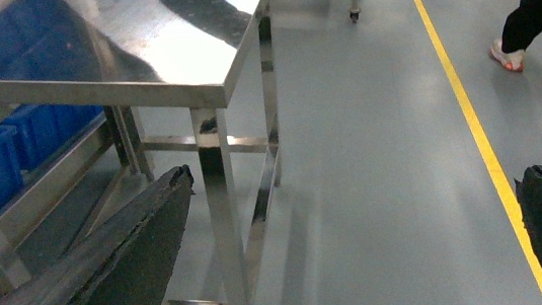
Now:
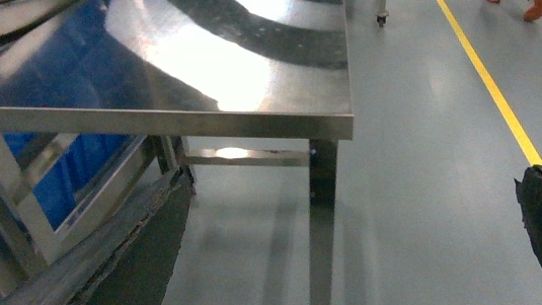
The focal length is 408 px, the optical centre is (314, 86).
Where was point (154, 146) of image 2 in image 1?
[111, 133]
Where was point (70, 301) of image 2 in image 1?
on the gripper
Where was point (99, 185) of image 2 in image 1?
[50, 167]
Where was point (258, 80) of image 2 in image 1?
[155, 58]
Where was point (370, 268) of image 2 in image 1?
[312, 248]
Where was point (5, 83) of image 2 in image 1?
out of view
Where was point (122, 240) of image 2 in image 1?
on the gripper
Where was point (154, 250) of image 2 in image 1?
on the gripper
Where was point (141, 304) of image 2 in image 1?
on the gripper
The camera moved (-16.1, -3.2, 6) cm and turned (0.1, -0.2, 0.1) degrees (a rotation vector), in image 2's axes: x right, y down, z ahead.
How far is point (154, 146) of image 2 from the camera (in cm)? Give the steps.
Match in image 1: (111, 133)
Lens distortion: small
Corrected for the turn = (111, 133) rotated by (-0.1, 0.2, -0.1) degrees = (113, 134)
Disparity in x = 113 - 154 = -41 px
Pixels from centre = 113 - 314 = -201 px
Depth = (focal length * move right - pixels from centre * move ahead) / disparity = (408 * (-16.1) - (-201) * 6) / (-41) = (-6568.8 - (-1206)) / (-41) = -5362.8 / (-41) = 130.8 cm
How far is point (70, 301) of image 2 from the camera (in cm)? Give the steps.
Match in image 1: it moves with the camera, so can't triangulate
Estimated depth ≈ 6.0 cm
